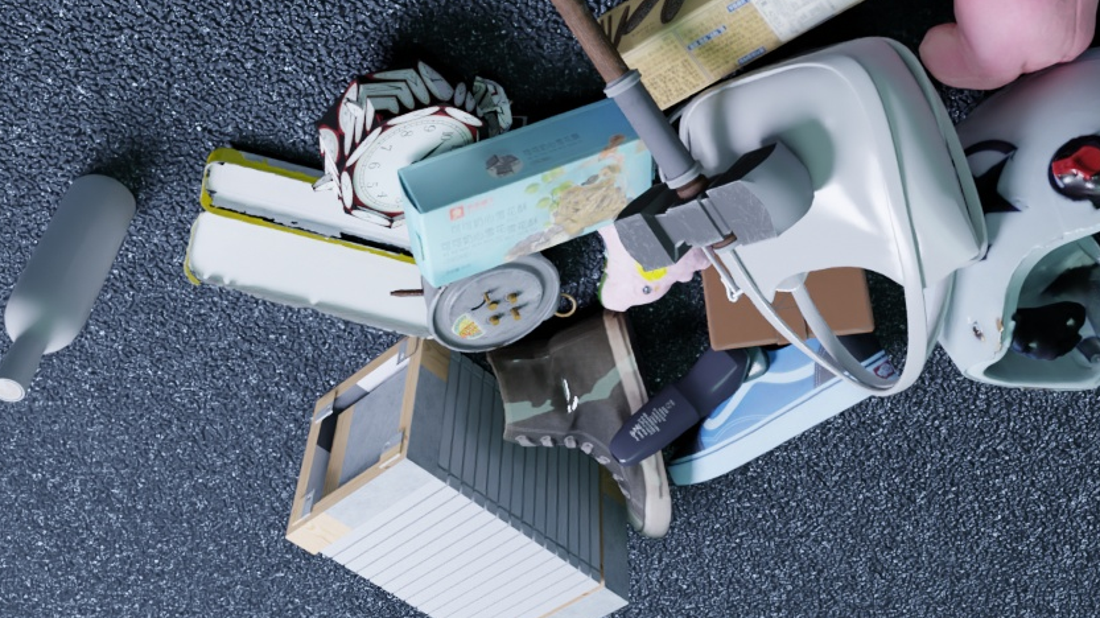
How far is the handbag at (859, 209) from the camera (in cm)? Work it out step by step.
Endpoints: (784, 59), (902, 392)
Actual size ~ 22.7 cm
Size in pixels = sqrt((902 - 784)**2 + (392 - 59)**2) = 353 px
Focal length ~ 1210 px
Distance from the camera = focal length * actual size / size in pixels = 1210 * 22.7 / 353 = 77.8 cm
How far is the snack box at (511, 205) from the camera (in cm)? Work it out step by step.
Endpoints: (408, 239), (649, 151)
Actual size ~ 17.6 cm
Size in pixels = sqrt((649 - 408)**2 + (239 - 151)**2) = 257 px
Distance from the camera = focal length * actual size / size in pixels = 1210 * 17.6 / 257 = 82.9 cm
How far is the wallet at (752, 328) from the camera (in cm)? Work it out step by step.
Endpoints: (705, 308), (869, 296)
Actual size ~ 12.5 cm
Size in pixels = sqrt((869 - 705)**2 + (308 - 296)**2) = 164 px
Distance from the camera = focal length * actual size / size in pixels = 1210 * 12.5 / 164 = 92.2 cm
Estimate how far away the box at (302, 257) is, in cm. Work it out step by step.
Endpoints: (186, 251), (428, 309)
Actual size ~ 19.0 cm
Size in pixels = sqrt((428 - 186)**2 + (309 - 251)**2) = 249 px
Distance from the camera = focal length * actual size / size in pixels = 1210 * 19.0 / 249 = 92.3 cm
